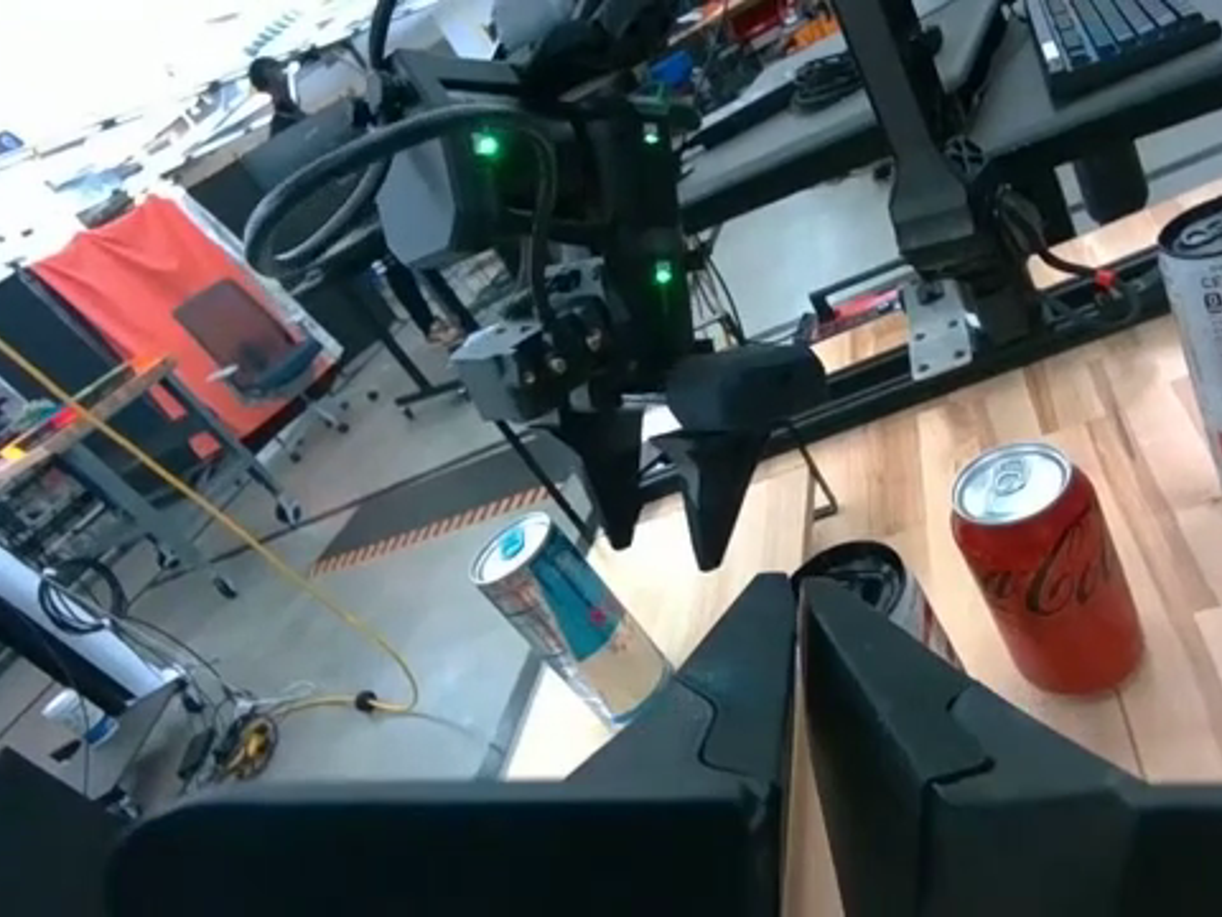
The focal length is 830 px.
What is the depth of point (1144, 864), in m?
0.04
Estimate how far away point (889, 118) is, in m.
0.56
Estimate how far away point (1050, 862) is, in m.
0.04
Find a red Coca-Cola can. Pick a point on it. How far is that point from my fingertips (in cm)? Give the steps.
Where the fingertips would meet: at (796, 610), depth ≈ 11.0 cm
Red Coca-Cola can: at (1045, 566), depth ≈ 36.1 cm
Ahead = object depth - fingertip depth = 36.1 - 11.0 = 25.1 cm
Right of the fingertips ≈ 13.3 cm
Down from the fingertips ≈ 2.5 cm
Straight-line distance = √(ahead² + right² + down²) = √(25.1² + 13.3² + 2.5²) = 28.5 cm
